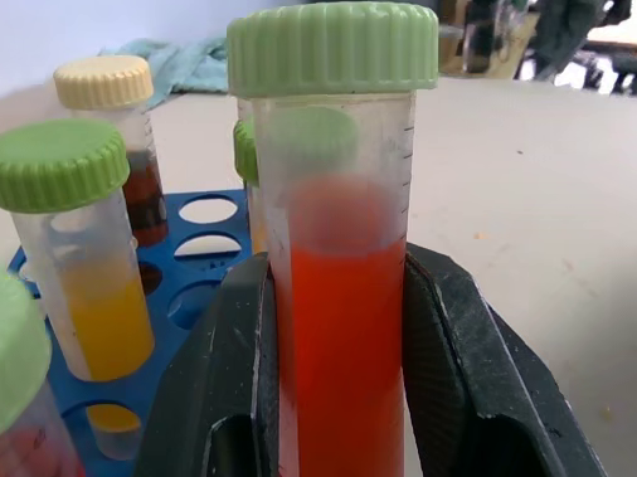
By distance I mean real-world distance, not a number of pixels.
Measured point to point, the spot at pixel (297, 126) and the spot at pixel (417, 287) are 3.2 centimetres apart.
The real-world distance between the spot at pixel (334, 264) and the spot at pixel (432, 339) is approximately 1.8 centimetres.
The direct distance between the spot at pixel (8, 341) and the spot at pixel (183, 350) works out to 3.2 centimetres.
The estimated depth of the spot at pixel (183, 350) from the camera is 6.8 centimetres.
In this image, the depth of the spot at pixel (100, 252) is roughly 12.8 centimetres.
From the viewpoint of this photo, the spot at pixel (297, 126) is 7.3 centimetres away.
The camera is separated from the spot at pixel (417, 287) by 8.1 centimetres.
